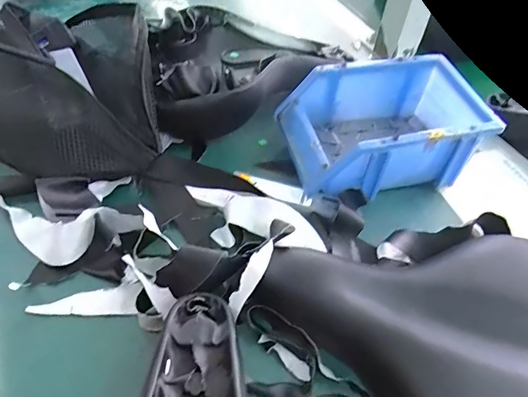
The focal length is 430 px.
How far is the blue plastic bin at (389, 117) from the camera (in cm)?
42.5
